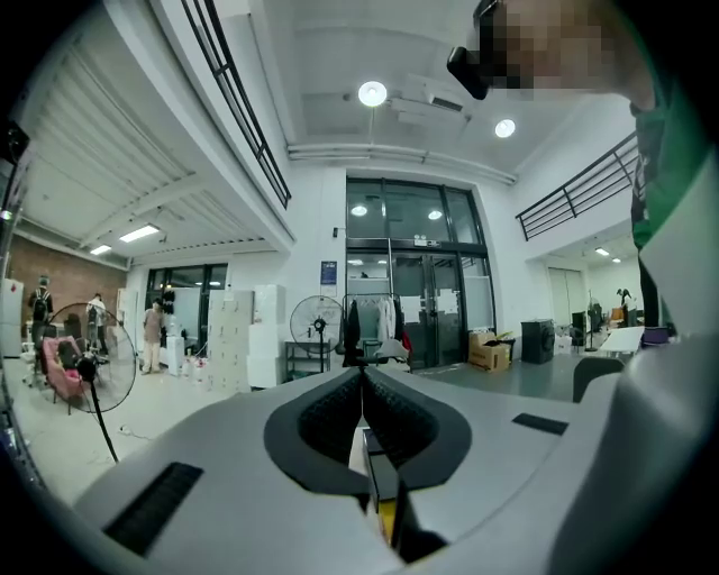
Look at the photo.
Query: what depth is the spot at 367,172 at
Result: ~3.95 m.
Query: How far is the spot at 367,172 away from the spot at 473,254?
Result: ~3.51 m.
Query: From the spot at 498,339, how far is the spot at 463,195?
Result: ~4.17 m.
Query: depth of the spot at 308,256
Result: ~3.31 m.
Query: What's the straight distance from the spot at 343,210 over to the spot at 352,217?
Result: ~0.44 m.
